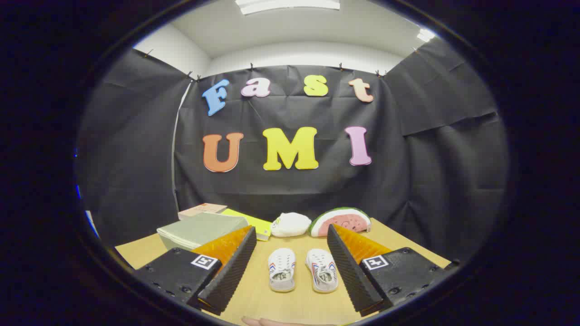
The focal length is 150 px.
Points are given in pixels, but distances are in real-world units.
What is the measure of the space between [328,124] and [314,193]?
1.794 feet

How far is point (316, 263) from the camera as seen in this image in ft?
1.04

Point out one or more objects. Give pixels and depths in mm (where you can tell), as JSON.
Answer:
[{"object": "watermelon-slice plush", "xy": [340, 220], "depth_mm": 597}, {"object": "yellow booklet", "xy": [251, 223]}, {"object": "white plush", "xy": [291, 224], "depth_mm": 603}, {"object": "storage box", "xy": [201, 230]}, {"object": "pinkish card", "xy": [201, 209]}]

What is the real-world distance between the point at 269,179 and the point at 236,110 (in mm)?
632

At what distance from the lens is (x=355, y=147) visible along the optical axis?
0.94 meters

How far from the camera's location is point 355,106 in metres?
0.94

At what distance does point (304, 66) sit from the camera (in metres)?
0.95

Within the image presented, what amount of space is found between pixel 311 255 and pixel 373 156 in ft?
2.83

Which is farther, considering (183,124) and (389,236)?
(183,124)

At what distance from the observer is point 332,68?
96.2 cm

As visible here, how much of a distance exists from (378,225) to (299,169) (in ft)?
2.07

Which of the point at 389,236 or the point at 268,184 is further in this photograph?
the point at 268,184

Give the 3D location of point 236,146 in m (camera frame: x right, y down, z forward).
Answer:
(-0.389, -0.154, 0.928)

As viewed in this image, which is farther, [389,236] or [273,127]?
[273,127]

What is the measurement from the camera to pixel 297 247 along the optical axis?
0.50m

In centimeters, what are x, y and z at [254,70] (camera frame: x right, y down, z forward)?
(-34.4, -94.9, 95.6)

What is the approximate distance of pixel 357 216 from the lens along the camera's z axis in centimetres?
60.0

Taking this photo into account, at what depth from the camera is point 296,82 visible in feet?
3.12
